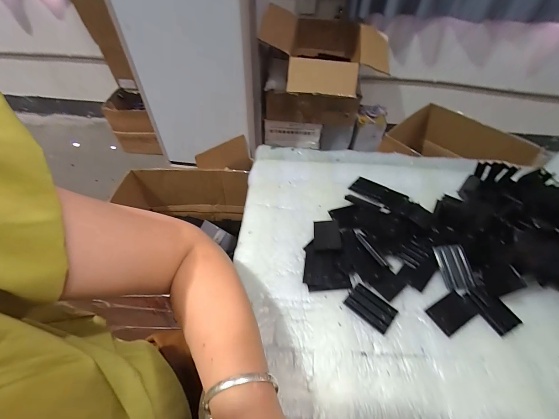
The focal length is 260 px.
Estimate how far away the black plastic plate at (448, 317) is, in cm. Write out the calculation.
Edge pixels: (440, 329), (472, 303)
Real size ≈ 4.9 cm
Size in the image = √((472 - 440)² + (329 - 303)²) = 41 px
Depth = focal length × real size / size in the image = 260 × 4.9 / 41 = 31.1 cm
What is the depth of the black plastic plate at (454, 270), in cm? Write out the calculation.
Edge pixels: (446, 245), (464, 294)
Real size ≈ 6.7 cm
Size in the image = √((464 - 446)² + (294 - 245)²) = 52 px
Depth = focal length × real size / size in the image = 260 × 6.7 / 52 = 33.5 cm
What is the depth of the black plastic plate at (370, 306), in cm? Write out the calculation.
Edge pixels: (349, 291), (391, 323)
Real size ≈ 6.2 cm
Size in the image = √((391 - 349)² + (323 - 291)²) = 53 px
Depth = focal length × real size / size in the image = 260 × 6.2 / 53 = 30.4 cm
